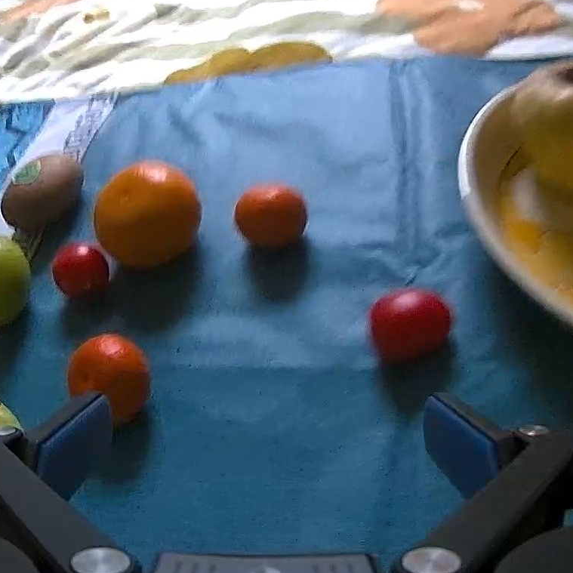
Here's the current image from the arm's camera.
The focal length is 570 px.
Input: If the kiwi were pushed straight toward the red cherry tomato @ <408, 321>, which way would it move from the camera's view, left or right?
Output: right
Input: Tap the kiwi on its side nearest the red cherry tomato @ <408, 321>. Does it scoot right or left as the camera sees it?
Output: left
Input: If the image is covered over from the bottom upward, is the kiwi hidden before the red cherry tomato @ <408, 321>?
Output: no
